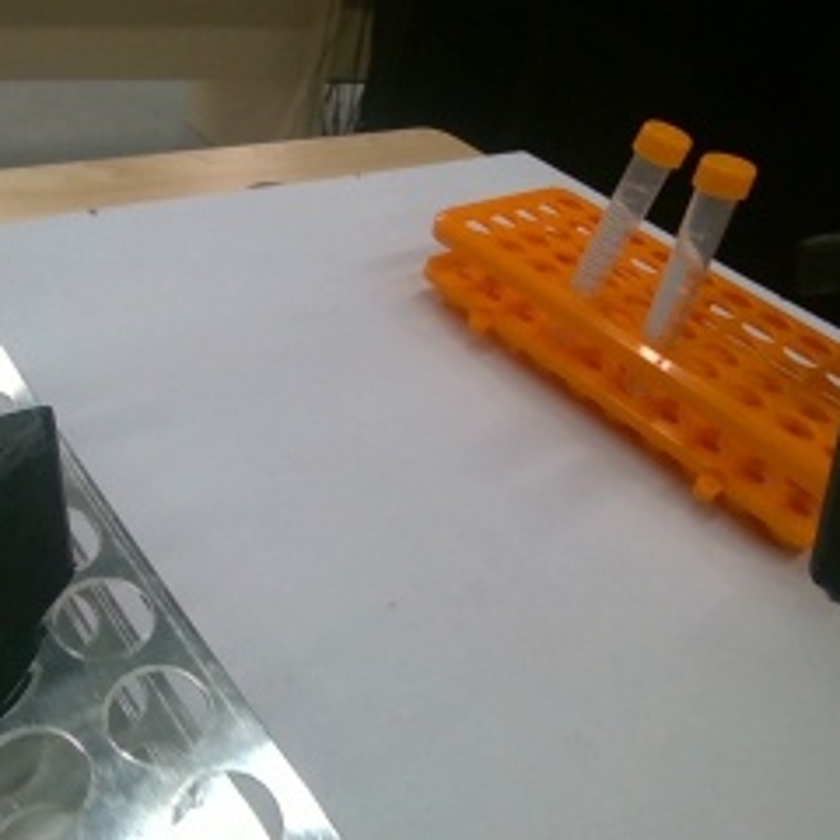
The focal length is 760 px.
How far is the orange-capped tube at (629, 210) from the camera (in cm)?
32.5
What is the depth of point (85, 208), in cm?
46.0
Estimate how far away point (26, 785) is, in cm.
12.4
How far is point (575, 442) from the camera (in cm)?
35.6
